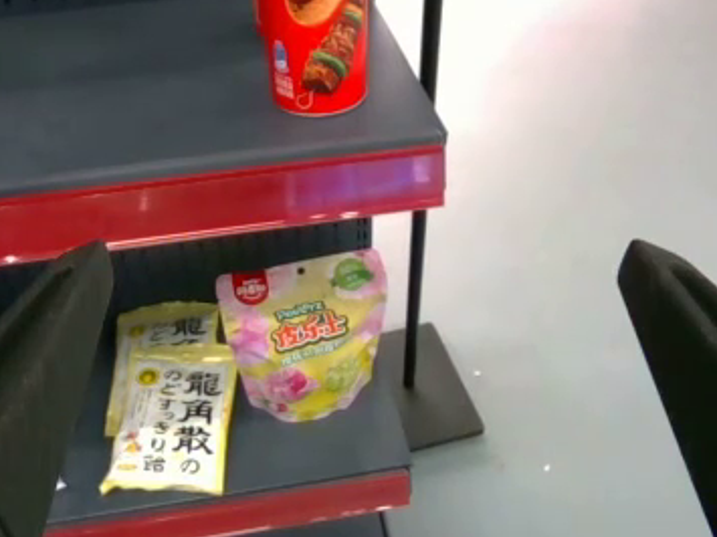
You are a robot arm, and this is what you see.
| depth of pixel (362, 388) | 84.0 cm |
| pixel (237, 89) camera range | 48.6 cm |
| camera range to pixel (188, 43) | 54.9 cm |
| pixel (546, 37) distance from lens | 253.1 cm |
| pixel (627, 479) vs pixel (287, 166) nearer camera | pixel (287, 166) |
